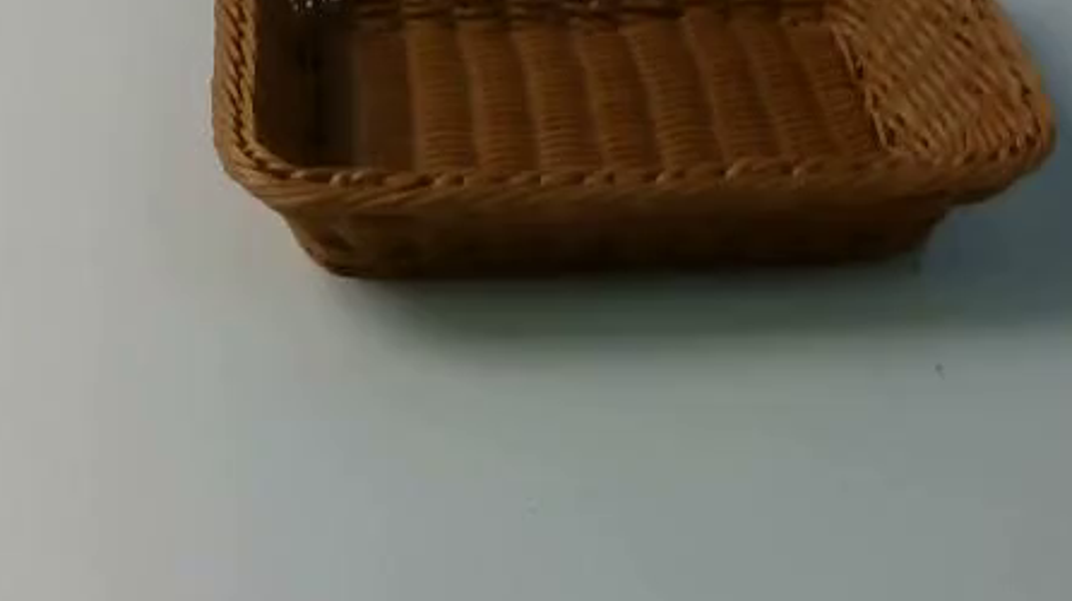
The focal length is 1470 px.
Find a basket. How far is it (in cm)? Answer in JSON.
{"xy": [626, 66], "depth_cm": 64.4}
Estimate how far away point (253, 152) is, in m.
0.502
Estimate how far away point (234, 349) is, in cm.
53.1
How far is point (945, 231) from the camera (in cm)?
58.9
